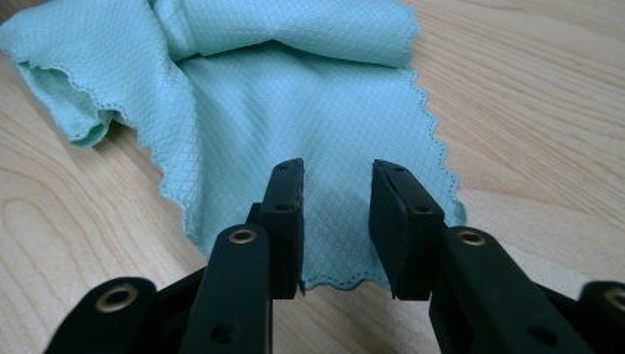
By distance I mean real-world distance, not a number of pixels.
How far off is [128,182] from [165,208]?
0.069 feet

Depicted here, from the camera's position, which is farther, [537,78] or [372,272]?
[537,78]

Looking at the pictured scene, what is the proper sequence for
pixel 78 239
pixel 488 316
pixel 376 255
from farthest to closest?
pixel 78 239 → pixel 376 255 → pixel 488 316

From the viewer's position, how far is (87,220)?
0.117 meters

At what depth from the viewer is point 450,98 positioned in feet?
0.450

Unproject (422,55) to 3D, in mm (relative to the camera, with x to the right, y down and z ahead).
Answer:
(53, -58, 150)

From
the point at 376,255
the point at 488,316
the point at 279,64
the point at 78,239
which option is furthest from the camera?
the point at 279,64

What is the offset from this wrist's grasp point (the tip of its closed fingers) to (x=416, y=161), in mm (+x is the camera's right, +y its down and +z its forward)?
(30, -14, 6)

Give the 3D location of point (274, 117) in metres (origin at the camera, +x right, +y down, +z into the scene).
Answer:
(-0.013, -0.023, 0.119)

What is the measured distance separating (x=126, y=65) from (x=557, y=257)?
0.171m

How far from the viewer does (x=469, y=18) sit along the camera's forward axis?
0.162 m

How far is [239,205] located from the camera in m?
0.101

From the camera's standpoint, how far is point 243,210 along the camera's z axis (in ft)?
0.330

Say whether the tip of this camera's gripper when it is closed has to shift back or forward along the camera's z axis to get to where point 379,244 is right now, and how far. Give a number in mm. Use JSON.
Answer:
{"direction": "back", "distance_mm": 25}

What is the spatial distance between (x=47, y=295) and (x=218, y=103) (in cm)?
8.7

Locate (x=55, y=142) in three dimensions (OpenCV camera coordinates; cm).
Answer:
(-10.9, -1.5, 13.5)

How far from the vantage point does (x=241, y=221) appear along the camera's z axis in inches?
3.92

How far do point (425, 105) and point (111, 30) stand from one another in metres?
0.133

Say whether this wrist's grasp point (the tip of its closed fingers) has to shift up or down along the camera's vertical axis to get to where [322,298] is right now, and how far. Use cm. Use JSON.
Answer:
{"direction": "down", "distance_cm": 3.0}

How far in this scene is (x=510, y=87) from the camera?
0.138 metres

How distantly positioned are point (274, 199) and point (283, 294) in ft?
0.075

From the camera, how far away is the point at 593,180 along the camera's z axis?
115mm

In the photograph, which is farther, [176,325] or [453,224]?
[453,224]

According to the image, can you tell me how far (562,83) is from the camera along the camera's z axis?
0.138 m

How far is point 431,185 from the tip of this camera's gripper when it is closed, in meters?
0.035

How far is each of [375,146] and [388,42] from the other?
5.2 cm
